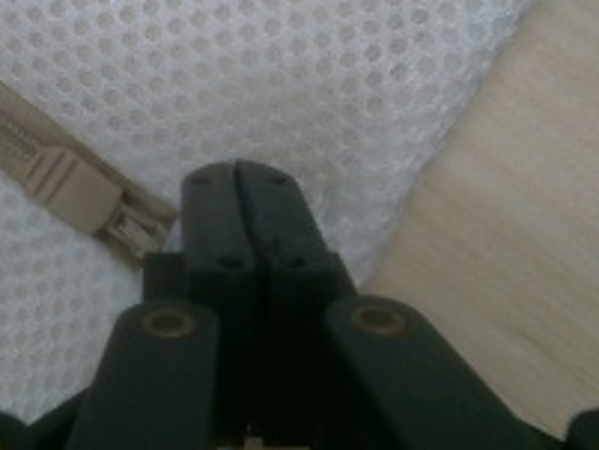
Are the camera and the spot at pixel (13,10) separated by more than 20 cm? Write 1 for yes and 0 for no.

0

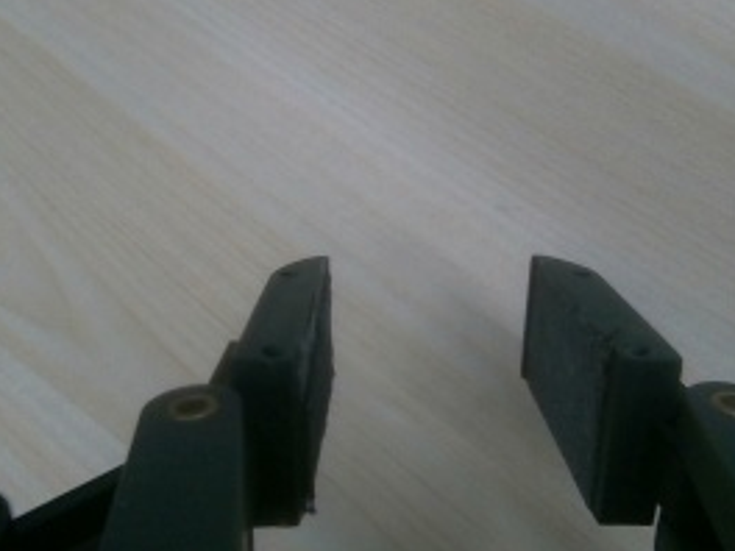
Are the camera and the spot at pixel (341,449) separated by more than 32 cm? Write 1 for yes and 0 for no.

0

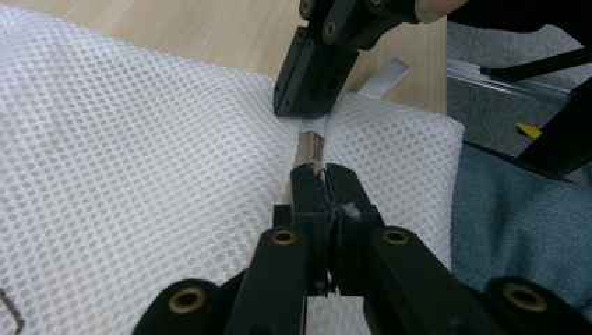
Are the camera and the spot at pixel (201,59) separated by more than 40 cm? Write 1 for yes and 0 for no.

0

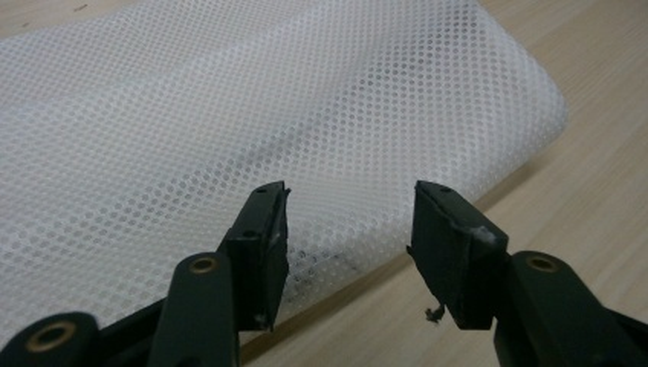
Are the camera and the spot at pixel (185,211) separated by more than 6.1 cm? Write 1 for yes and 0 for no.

1

